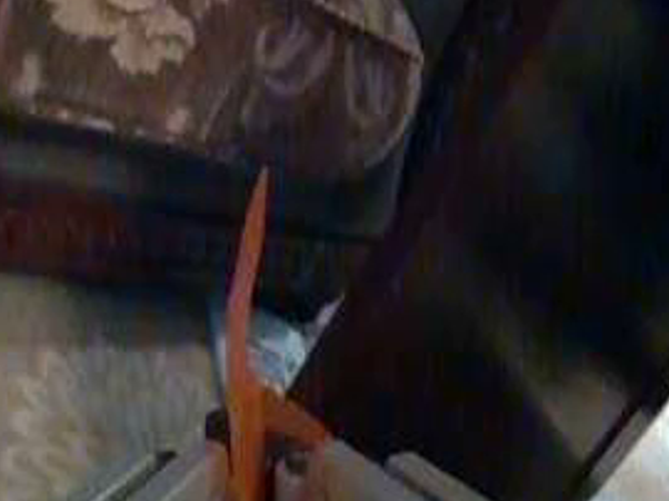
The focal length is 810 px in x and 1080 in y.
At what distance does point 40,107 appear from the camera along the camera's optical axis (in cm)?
67.5

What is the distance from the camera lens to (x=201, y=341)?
3.900 ft

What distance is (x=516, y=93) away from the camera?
1.996ft

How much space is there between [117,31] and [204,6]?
104mm

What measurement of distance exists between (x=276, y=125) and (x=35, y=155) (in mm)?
274

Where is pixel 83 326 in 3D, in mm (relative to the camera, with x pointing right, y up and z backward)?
(-330, -74, -1024)

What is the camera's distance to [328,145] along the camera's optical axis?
1026mm

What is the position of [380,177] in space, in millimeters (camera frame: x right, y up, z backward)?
(63, 85, -1236)

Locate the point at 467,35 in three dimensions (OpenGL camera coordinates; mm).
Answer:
(195, 247, -1251)

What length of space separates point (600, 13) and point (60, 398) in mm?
656

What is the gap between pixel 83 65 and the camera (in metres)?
0.691

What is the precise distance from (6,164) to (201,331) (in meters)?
0.438

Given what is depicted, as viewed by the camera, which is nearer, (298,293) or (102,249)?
(102,249)

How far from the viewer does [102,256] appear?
38.37 inches

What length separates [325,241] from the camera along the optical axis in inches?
49.22

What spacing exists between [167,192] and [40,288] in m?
0.195

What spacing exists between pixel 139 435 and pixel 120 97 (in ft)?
1.204

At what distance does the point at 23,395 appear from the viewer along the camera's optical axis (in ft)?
2.904

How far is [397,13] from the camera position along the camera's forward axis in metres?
1.092
